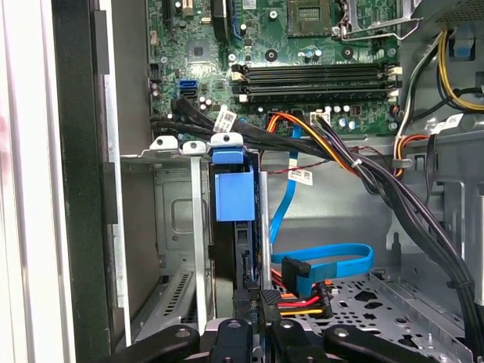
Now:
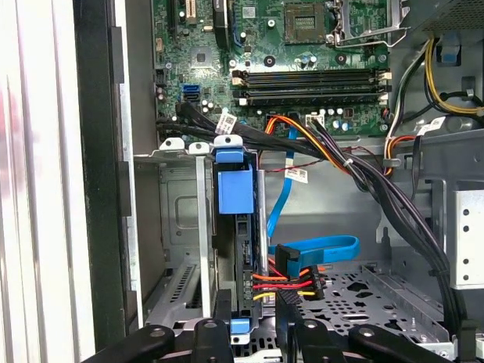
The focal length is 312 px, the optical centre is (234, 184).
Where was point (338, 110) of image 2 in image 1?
[345, 107]
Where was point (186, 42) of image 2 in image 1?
[182, 35]
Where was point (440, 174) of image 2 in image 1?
[457, 175]
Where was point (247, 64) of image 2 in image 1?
[247, 58]
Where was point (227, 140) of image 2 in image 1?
[226, 138]
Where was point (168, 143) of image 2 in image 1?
[159, 142]
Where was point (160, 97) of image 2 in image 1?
[155, 93]
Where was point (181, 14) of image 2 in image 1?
[177, 5]
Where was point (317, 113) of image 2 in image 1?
[322, 110]
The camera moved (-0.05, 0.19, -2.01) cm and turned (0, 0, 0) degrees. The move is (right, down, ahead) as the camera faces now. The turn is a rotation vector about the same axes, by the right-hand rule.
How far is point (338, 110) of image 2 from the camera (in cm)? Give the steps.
Same point in image 1: (345, 107)
Lens distortion: small
With the camera's turn undone = (345, 107) rotated by (0, 0, 0) degrees = (345, 107)
Shift in x = 345 - 338 = 7 px, too small to triangulate
Depth by eye ≈ 31.6 cm
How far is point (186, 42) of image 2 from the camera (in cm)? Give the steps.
Same point in image 1: (182, 35)
Lens distortion: small
With the camera's turn undone = (182, 35) rotated by (0, 0, 0) degrees = (182, 35)
Shift in y = 35 - 42 = -7 px, too small to triangulate
Depth by eye ≈ 32.5 cm
